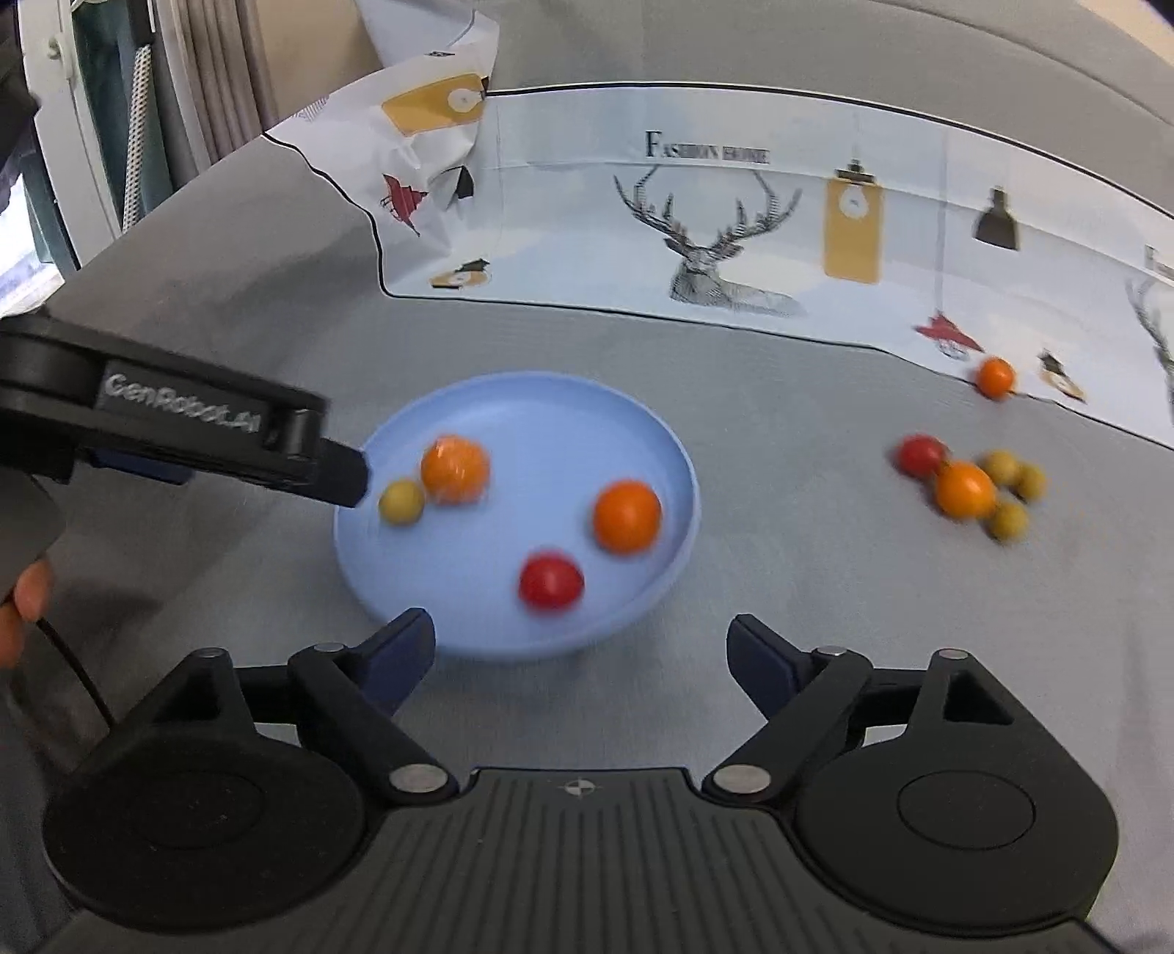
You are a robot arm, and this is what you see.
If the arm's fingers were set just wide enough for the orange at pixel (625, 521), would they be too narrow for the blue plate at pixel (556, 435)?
Yes
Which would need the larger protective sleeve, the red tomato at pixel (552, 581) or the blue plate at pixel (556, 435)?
The blue plate
